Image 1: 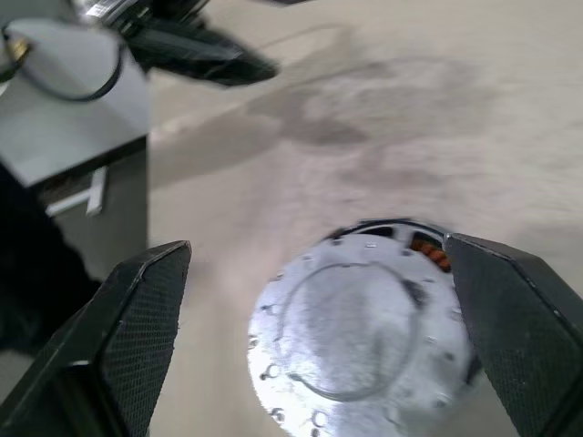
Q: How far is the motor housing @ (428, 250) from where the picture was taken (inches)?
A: around 6.3 inches
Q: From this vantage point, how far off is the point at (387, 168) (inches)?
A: around 9.4 inches
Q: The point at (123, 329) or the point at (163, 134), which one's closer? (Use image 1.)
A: the point at (123, 329)
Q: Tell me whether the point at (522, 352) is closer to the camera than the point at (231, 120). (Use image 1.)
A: yes
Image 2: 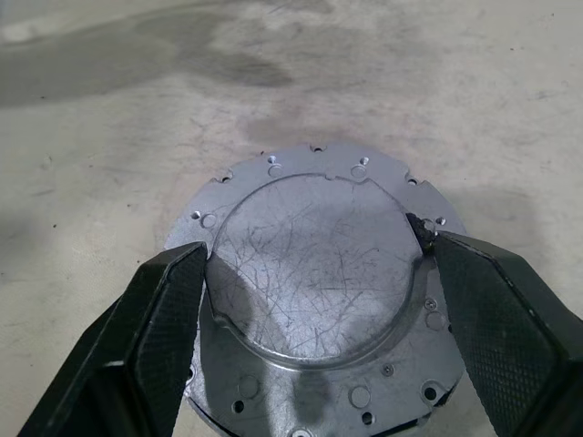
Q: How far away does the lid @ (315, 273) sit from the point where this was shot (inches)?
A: around 3.8 inches
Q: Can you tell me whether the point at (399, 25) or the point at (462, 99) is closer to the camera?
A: the point at (462, 99)
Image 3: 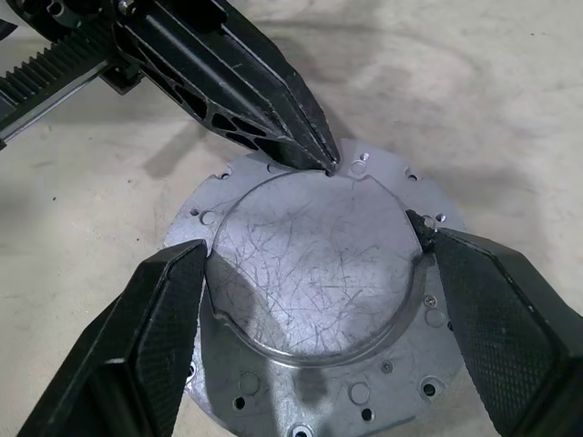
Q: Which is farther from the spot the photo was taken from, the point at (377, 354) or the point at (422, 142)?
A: the point at (422, 142)
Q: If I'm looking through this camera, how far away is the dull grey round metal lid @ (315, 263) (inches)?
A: around 3.8 inches
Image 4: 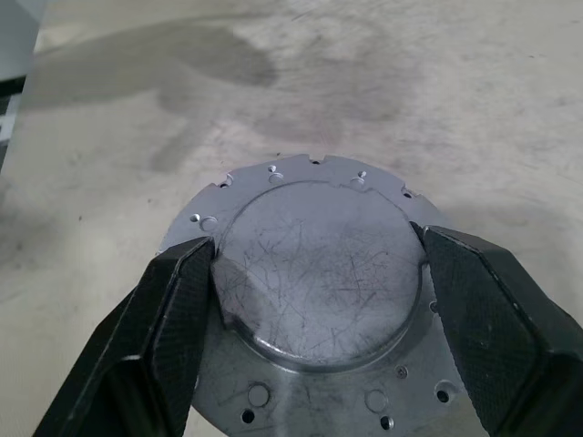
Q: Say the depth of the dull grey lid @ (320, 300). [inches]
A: around 3.5 inches
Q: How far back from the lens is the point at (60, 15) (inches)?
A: around 11.2 inches
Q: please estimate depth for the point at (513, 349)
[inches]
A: around 2.4 inches
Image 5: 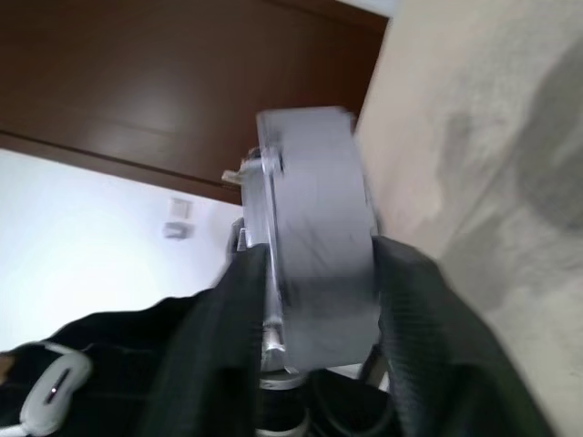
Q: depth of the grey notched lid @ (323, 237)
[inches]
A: around 3.6 inches
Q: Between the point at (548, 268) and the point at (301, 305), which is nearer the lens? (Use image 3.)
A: the point at (301, 305)
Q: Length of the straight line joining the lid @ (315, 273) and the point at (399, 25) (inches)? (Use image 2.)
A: around 7.9 inches
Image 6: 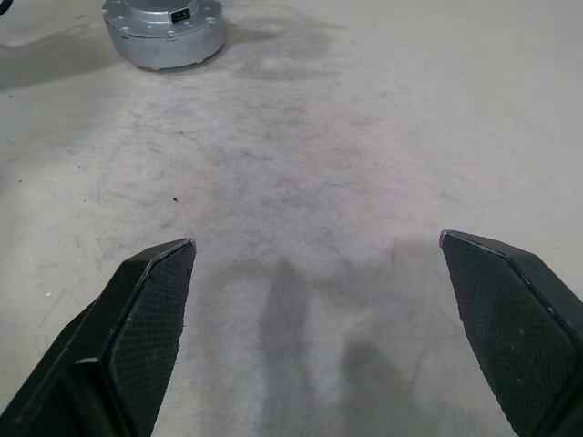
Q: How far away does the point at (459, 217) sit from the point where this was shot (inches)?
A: around 7.9 inches
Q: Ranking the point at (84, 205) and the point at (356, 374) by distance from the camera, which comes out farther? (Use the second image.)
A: the point at (84, 205)
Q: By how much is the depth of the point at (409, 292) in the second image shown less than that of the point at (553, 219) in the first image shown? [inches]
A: 3.7 inches
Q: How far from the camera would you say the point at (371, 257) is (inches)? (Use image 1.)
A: around 6.5 inches
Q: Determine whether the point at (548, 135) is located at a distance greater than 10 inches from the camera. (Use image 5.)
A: no
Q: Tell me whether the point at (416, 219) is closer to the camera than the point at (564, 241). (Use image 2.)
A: yes
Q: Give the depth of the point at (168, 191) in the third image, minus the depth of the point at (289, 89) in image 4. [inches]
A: -2.0 inches
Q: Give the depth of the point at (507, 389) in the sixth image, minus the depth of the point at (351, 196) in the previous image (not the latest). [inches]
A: -0.9 inches
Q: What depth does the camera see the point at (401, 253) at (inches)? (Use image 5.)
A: around 3.3 inches
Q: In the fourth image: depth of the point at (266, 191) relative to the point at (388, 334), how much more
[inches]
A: around 1.0 inches
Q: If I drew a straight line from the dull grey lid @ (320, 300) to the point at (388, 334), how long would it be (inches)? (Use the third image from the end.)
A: around 0.7 inches
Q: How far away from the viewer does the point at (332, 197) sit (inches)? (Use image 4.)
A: around 4.2 inches
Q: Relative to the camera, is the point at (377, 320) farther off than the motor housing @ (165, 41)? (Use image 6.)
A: no
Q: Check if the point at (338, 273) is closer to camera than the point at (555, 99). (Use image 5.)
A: yes
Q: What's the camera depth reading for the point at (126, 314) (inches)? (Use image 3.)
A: around 2.6 inches
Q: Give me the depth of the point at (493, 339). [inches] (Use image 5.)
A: around 2.6 inches
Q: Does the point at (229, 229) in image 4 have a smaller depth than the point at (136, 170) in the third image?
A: yes
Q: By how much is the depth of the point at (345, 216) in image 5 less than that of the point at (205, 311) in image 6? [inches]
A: 2.8 inches
